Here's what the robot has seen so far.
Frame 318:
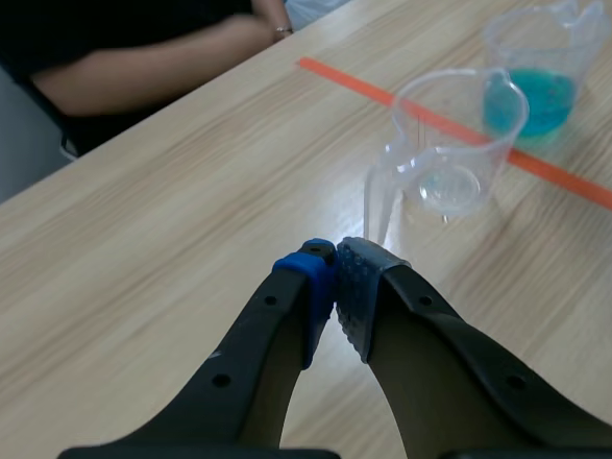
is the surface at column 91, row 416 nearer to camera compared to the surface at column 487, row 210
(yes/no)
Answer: Yes
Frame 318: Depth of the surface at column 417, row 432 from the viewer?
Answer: About 74 millimetres
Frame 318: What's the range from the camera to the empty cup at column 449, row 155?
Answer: About 276 millimetres
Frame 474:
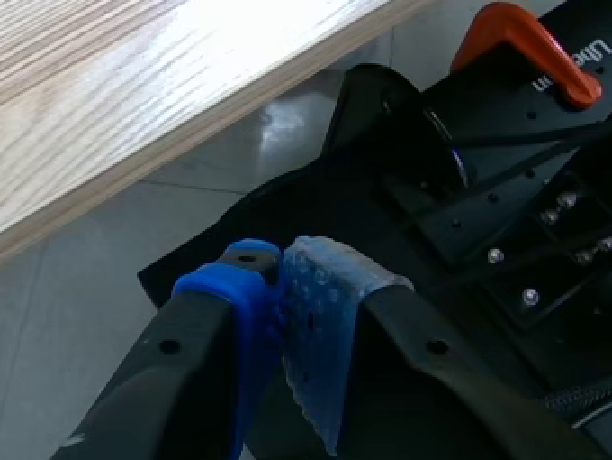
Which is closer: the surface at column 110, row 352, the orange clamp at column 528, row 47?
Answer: The orange clamp at column 528, row 47
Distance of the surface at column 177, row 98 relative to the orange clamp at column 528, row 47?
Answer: About 351 millimetres
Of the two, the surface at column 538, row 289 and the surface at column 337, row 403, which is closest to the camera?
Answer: The surface at column 337, row 403
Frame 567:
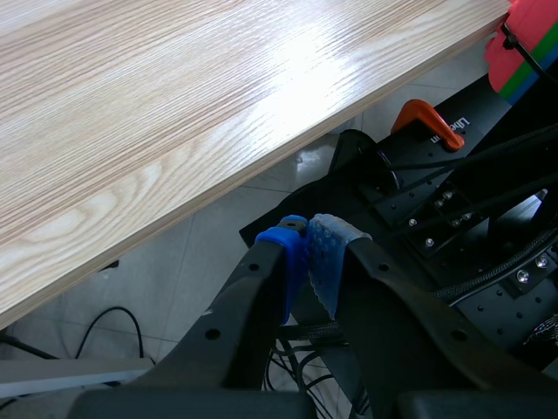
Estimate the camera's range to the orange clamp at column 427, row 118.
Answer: About 474 millimetres
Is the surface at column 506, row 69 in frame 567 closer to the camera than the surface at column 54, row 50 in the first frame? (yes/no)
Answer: Yes
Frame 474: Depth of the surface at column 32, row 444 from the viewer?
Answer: About 889 millimetres
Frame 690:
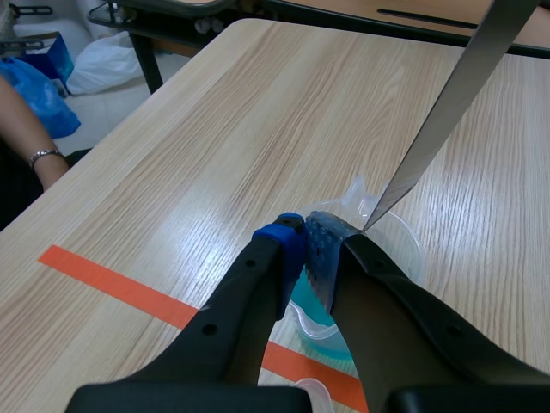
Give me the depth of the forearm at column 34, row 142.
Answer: About 566 millimetres
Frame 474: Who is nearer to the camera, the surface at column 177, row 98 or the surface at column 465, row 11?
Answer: The surface at column 177, row 98
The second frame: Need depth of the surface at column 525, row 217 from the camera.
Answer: About 449 millimetres
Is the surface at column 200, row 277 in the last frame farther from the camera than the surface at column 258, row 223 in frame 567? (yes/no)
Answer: No
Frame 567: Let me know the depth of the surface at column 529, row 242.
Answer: About 369 millimetres
